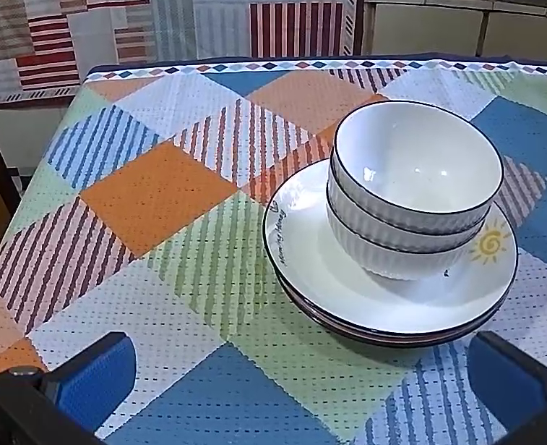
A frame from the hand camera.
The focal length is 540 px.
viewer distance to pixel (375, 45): 1.440 metres
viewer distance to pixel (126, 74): 0.730 metres
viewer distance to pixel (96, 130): 0.626 metres
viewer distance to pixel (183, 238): 0.489 metres
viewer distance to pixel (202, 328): 0.414 metres
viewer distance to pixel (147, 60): 1.463 metres
